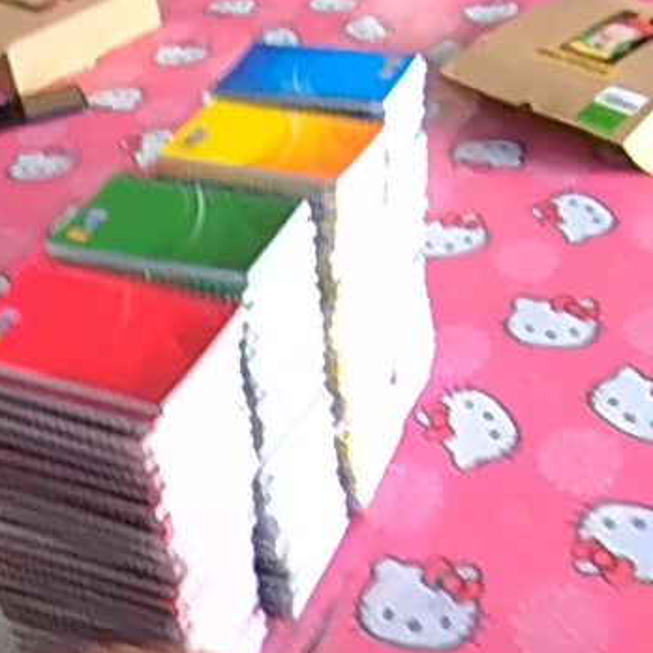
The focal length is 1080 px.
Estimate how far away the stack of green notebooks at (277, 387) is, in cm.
70.2
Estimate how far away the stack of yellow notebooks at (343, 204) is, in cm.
77.5
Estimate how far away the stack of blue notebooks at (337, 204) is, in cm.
83.8
